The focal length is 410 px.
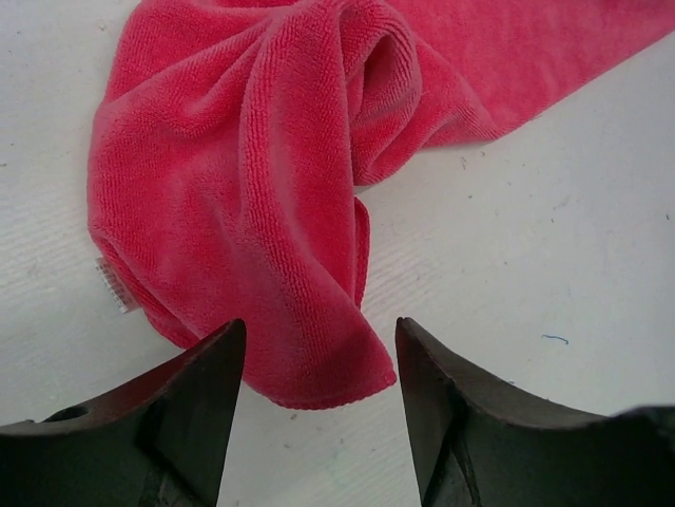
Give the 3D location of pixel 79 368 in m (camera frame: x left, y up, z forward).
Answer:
(0.115, -0.048, 0.177)

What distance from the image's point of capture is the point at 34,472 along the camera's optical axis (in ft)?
0.158

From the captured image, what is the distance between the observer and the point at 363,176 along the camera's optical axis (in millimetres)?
195

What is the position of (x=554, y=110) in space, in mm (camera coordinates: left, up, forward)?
(-135, 94, 262)

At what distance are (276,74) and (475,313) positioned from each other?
0.580ft

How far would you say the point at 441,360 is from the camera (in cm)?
10.2

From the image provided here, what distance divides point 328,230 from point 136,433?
0.357 feet

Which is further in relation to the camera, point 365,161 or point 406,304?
point 406,304

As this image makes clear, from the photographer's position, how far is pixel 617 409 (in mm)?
295

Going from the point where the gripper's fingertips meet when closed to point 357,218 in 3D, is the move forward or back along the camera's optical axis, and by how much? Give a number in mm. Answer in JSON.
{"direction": "forward", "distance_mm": 56}

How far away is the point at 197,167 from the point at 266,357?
0.258ft

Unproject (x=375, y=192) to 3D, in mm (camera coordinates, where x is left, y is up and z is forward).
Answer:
(-17, 34, 221)

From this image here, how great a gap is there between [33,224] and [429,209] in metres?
0.189

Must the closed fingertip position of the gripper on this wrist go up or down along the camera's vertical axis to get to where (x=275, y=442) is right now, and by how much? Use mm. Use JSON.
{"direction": "down", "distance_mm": 70}

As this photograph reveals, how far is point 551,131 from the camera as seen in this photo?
26.2cm

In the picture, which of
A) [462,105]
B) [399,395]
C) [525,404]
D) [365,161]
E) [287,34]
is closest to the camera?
[525,404]

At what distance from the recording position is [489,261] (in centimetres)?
24.9

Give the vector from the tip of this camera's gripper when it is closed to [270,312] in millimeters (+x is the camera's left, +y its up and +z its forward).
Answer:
(19, 4, 5)

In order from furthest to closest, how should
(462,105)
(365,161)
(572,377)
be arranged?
(572,377)
(462,105)
(365,161)

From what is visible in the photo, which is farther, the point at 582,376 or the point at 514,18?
the point at 582,376

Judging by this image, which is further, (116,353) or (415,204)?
(415,204)

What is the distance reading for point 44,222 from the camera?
6.70 inches

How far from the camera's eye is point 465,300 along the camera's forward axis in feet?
0.802

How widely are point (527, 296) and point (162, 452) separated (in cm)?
23.8

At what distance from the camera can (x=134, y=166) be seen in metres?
0.160

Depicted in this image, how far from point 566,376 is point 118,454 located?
287 millimetres

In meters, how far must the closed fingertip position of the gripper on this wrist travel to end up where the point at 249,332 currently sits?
0.032
